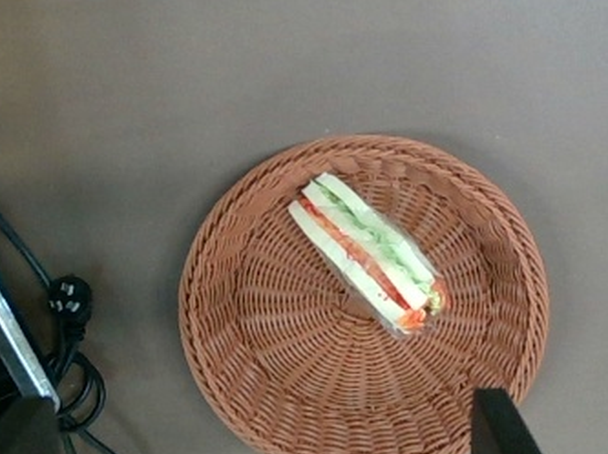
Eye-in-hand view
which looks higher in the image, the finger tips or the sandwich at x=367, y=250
the sandwich at x=367, y=250
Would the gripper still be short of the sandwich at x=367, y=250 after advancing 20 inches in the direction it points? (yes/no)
no
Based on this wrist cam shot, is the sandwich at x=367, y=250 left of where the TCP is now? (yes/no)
no
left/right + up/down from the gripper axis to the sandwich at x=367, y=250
0.8 inches to the right, 2.6 inches down
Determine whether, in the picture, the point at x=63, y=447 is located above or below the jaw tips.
below
